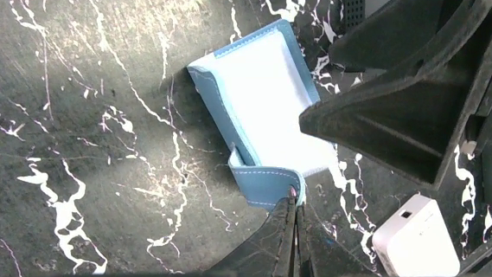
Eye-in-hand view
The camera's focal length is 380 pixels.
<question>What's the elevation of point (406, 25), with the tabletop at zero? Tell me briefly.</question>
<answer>Its height is 7.6 cm.</answer>
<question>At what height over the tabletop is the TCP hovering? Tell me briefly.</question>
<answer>I'd estimate 12.7 cm.</answer>
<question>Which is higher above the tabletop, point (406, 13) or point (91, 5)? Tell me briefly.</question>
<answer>Point (406, 13) is higher.</answer>
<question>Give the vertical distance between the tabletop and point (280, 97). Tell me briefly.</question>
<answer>Its height is 2.2 cm.</answer>
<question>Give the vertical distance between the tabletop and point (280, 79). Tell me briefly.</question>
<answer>Its height is 2.1 cm.</answer>
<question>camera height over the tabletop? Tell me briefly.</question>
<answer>It's 25.1 cm up.</answer>
